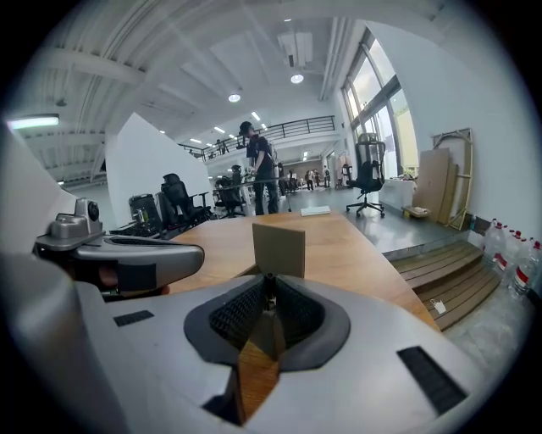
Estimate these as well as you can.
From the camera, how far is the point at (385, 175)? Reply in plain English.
8.8 feet.
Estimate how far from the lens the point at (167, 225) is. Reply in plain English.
Looks like 9.1 feet.
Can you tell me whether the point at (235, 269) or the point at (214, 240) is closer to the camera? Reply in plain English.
Should be the point at (235, 269).
